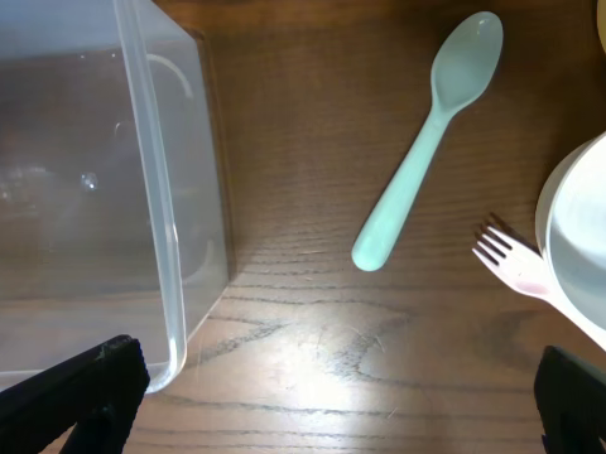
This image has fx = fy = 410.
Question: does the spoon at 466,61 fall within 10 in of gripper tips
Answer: yes

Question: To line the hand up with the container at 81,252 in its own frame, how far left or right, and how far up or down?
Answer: 6.8 in left and 2.4 in down

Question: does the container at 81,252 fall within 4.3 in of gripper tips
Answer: no

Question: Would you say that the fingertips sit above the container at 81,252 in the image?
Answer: no

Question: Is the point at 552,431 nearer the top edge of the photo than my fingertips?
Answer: no

